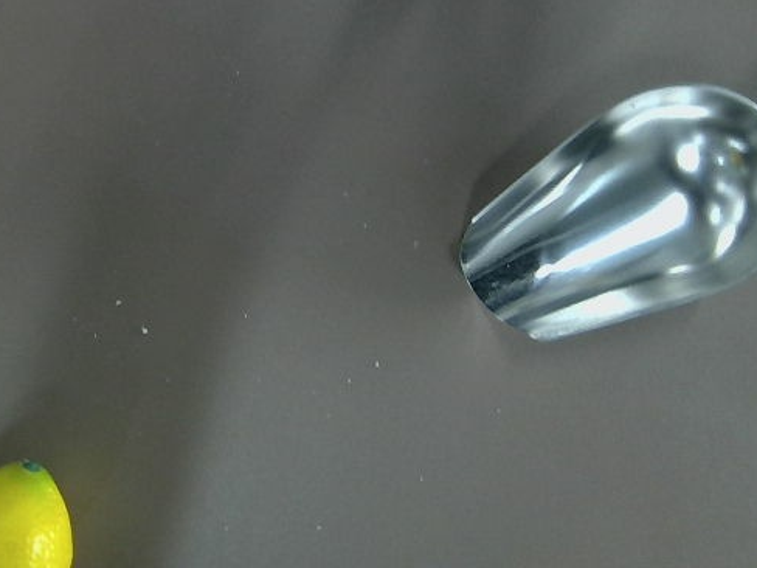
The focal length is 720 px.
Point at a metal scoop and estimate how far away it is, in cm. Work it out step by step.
Location: (644, 214)
Endpoints: (596, 120), (651, 310)
Apparent span = √((651 - 596)² + (310 - 120)²) = 198 px
Physical span ≈ 9.4 cm
Depth = focal length · physical span / apparent span = 720 · 9.4 / 198 = 34.2 cm
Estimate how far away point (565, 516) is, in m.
0.362
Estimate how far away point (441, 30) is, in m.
0.366
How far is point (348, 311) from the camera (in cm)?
36.4
